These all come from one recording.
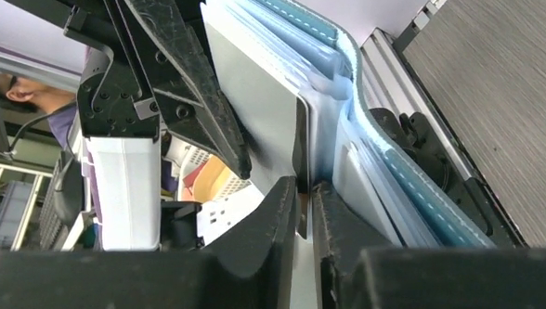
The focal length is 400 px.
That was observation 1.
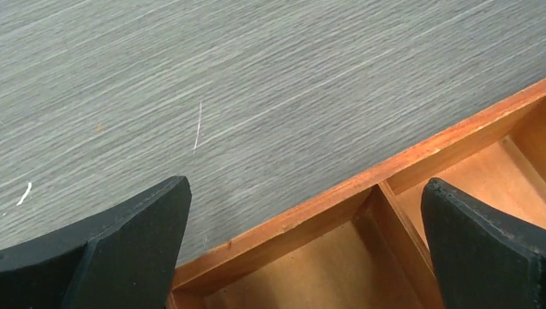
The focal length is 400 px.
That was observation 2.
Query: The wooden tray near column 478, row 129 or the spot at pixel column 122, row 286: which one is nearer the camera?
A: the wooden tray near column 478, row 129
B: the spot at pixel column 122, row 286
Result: B
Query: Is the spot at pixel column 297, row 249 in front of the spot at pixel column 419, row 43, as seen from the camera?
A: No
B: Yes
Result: B
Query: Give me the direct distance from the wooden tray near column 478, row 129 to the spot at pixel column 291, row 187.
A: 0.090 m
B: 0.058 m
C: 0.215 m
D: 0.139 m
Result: A
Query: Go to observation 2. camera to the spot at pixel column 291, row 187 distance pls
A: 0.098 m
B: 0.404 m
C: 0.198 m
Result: C
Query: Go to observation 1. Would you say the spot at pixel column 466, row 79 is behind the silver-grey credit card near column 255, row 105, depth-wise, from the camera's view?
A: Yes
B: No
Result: A
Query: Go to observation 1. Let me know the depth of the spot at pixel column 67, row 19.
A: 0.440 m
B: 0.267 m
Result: B
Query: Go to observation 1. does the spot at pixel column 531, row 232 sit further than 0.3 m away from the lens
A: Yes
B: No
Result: A
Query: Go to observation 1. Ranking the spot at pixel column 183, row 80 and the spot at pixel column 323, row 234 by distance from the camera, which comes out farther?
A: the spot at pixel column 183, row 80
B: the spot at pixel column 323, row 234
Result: A
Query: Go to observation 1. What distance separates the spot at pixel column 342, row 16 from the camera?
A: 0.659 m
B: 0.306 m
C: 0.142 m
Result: A
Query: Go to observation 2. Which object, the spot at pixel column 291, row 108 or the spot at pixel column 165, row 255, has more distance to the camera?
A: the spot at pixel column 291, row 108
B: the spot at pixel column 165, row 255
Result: A
